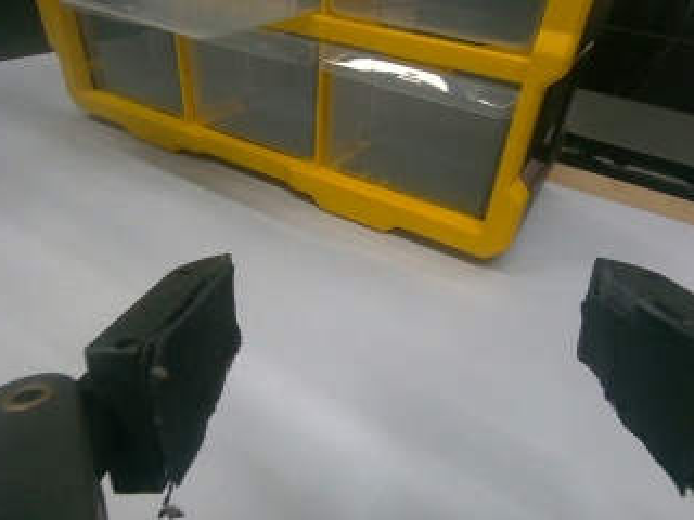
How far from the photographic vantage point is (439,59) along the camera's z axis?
0.790 ft

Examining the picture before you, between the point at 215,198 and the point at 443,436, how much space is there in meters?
0.223

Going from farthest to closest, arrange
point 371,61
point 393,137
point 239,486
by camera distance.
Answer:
1. point 393,137
2. point 371,61
3. point 239,486

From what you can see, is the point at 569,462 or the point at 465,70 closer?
the point at 569,462

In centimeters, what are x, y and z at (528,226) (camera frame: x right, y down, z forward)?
(12.7, -2.4, 32.5)

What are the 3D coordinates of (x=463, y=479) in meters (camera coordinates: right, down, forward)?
(0.044, 0.083, 0.176)

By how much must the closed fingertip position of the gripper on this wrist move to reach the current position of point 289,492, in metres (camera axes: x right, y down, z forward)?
(-0.033, 0.077, 0.057)

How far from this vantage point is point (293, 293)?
0.838ft

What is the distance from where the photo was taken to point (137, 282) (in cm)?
25.4

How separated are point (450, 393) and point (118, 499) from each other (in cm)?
13.4

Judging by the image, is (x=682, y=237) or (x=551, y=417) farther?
(x=682, y=237)

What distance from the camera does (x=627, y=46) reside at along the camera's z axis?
1.602 m

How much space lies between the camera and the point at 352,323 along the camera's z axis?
9.41 inches

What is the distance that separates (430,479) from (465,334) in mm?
82

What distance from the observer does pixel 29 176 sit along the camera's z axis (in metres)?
0.337

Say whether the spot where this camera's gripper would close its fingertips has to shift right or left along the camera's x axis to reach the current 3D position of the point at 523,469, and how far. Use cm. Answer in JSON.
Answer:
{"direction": "right", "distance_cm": 5.7}

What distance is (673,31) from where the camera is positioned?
4.963ft

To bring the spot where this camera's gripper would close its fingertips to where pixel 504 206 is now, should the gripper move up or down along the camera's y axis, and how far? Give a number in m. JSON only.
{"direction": "up", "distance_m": 0.036}

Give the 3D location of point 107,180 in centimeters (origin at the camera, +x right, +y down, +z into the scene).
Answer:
(-17.0, -5.6, 33.8)

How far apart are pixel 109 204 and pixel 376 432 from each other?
235mm

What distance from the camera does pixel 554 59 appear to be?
20.8 centimetres

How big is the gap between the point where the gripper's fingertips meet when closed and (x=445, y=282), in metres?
0.164

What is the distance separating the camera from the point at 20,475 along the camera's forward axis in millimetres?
51

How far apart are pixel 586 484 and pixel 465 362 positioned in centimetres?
6.9

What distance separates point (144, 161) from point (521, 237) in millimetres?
285

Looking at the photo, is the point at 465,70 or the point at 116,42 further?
the point at 116,42

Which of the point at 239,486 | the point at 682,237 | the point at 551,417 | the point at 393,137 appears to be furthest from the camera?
the point at 682,237
